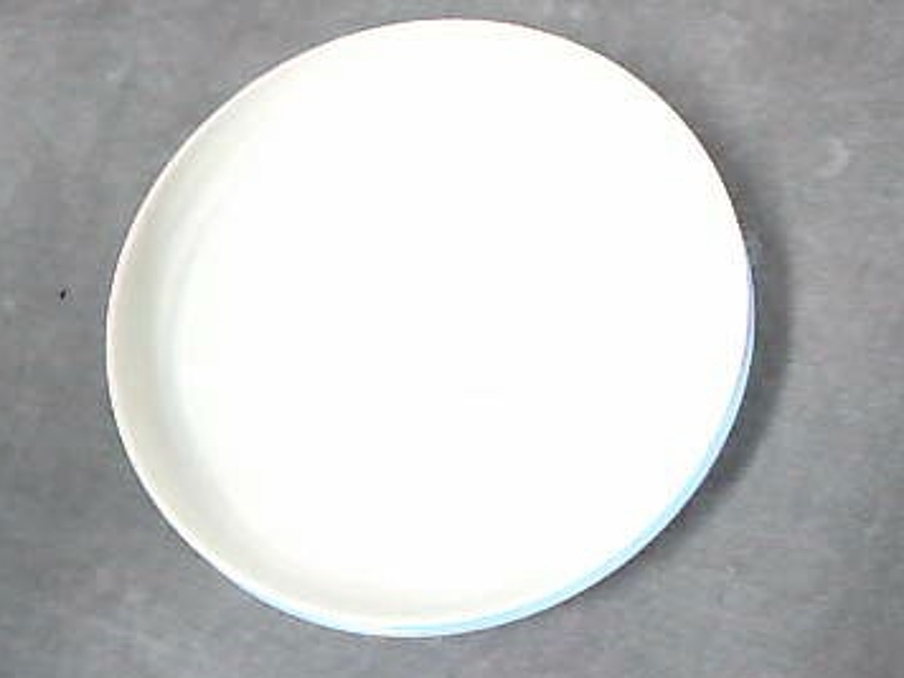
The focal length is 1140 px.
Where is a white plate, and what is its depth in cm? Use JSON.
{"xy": [427, 318], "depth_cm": 38.4}
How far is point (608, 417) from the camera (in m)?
0.358
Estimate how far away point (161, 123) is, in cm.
44.6
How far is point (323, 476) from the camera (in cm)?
37.0
